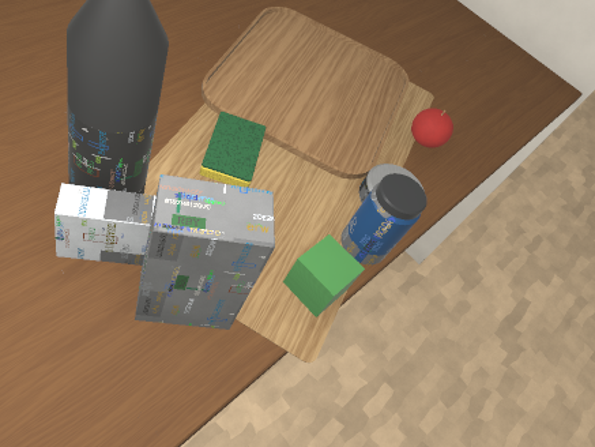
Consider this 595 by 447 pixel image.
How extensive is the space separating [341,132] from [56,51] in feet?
1.413

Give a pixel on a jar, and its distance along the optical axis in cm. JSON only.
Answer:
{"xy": [383, 218], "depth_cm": 62.8}

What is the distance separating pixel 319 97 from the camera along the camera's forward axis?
85.5 centimetres

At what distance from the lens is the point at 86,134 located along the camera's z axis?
0.504 metres

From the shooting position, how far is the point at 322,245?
0.631m

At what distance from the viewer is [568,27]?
106.5 cm

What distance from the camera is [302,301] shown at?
646 millimetres

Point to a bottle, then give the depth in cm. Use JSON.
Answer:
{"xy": [115, 78], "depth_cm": 44.5}

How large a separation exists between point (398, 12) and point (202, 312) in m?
0.778

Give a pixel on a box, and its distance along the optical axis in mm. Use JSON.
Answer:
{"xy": [203, 251], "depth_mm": 461}

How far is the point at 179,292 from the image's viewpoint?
0.521m

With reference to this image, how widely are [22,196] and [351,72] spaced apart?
1.831 ft

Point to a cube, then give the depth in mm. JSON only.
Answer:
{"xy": [323, 274], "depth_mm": 610}

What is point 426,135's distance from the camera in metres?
0.834

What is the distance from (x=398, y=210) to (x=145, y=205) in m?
0.273

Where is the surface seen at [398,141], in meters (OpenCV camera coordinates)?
(0.155, -0.128, 0.860)

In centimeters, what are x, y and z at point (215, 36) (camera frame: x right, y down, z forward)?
(-13.3, -30.4, 86.7)

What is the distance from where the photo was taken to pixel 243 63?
84.4cm
